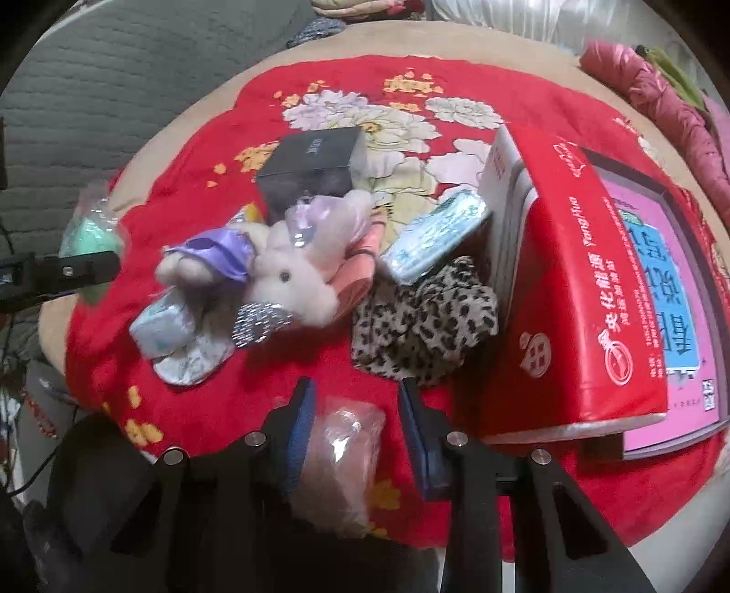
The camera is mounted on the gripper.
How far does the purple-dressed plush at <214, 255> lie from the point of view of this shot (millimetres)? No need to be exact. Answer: 119 mm
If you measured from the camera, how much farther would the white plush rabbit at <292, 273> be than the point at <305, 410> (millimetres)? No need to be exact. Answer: 30 mm
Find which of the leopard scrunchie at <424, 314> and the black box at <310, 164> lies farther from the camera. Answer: The black box
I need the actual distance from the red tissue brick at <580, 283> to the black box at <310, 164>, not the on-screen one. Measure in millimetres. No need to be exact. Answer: 174 mm
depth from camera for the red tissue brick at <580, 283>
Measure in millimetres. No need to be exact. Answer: 80 mm
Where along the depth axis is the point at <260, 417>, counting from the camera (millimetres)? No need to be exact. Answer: 151 mm
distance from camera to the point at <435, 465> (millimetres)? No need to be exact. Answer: 68 mm
